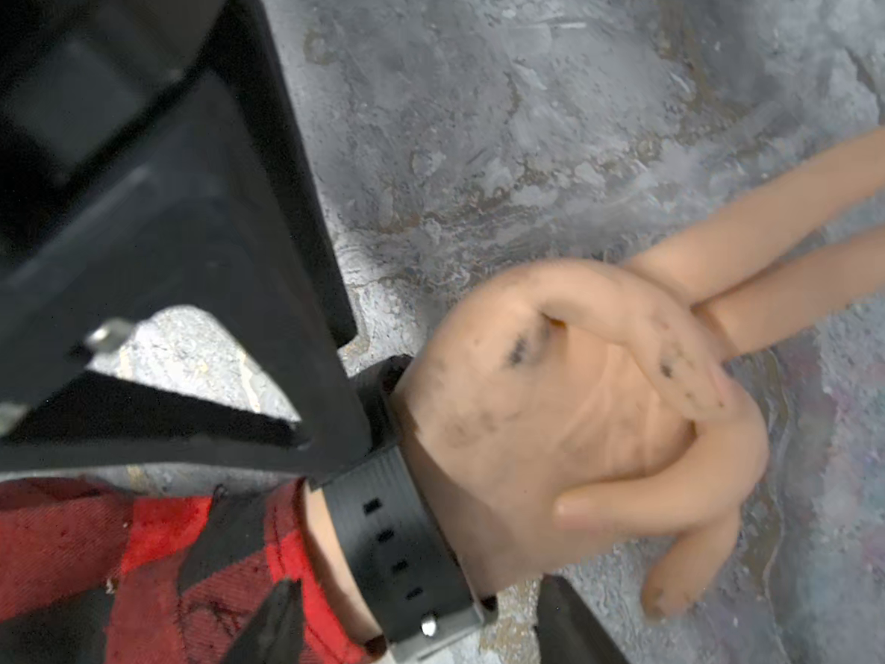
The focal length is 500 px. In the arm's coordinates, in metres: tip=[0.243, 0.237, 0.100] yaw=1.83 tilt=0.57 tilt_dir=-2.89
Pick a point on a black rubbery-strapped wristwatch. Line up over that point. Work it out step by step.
Black rubbery-strapped wristwatch: at (417, 592)
Where the gripper would land: (425, 576)
Gap right in the picture ≈ -0.002 m
Gap up in the picture ≈ -0.005 m
Picture right, in the arm's axes = (cos(yaw), sin(yaw)) = (cos(1.83), sin(1.83)) = (-0.256, 0.967)
Picture up, in the arm's axes = (-sin(yaw), cos(yaw)) = (-0.967, -0.256)
Move = gap right × picture right + gap up × picture up = -0.002 × (-0.256, 0.967) + (-0.005) × (-0.967, -0.256) = (0.005, -0.001) m
Goal = tip + move = (0.243, 0.237) + (0.005, -0.001) = (0.248, 0.236) m
Length of the move = √(0.005² + (-0.001)²) = 0.005 m
Lined up already (within 0.02 m)? 0.005 < 0.02, so yes
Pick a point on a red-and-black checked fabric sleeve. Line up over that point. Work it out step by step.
Red-and-black checked fabric sleeve: at (34, 621)
Where the gripper would land: (425, 576)
Gap right in the picture ≈ -0.109 m
Gap up in the picture ≈ -0.023 m
Picture right, in the arm's axes = (cos(yaw), sin(yaw)) = (cos(1.83), sin(1.83)) = (-0.256, 0.967)
Picture up, in the arm's axes = (-sin(yaw), cos(yaw)) = (-0.967, -0.256)
Move = gap right × picture right + gap up × picture up = -0.109 × (-0.256, 0.967) + (-0.023) × (-0.967, -0.256) = (0.050, -0.100) m
Goal = tip + move = (0.243, 0.237) + (0.050, -0.100) = (0.293, 0.137) m
Length of the move = √(0.050² + (-0.100)²) = 0.112 m
Lined up already (within 0.02 m)? 0.112 ≥ 0.02, so no
